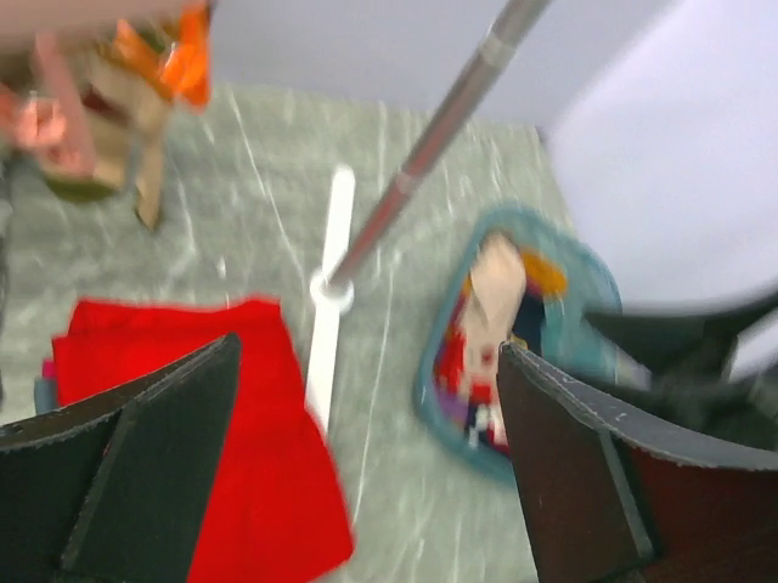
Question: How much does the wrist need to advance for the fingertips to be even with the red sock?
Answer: ~0.033m

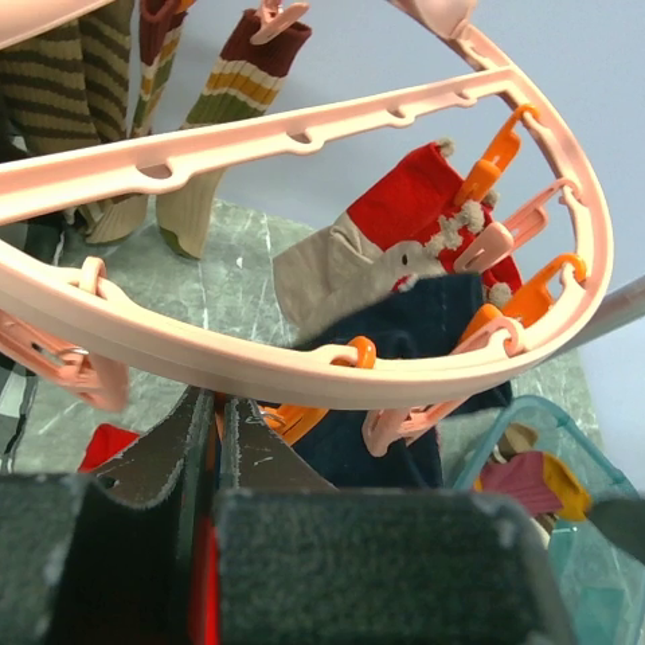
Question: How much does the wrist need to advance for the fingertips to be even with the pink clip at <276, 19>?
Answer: ~0.310m

